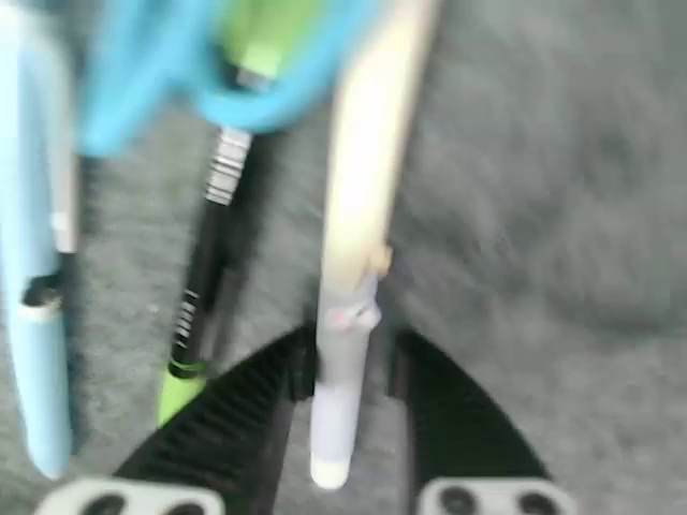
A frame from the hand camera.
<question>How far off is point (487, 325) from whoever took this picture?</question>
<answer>11.8 centimetres</answer>
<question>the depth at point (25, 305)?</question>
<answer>11.5 centimetres</answer>
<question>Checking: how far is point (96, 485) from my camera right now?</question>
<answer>7.4 centimetres</answer>
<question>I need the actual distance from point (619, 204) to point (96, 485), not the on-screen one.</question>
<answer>10.7 centimetres</answer>
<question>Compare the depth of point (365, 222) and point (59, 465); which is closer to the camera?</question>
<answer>Point (365, 222)</answer>
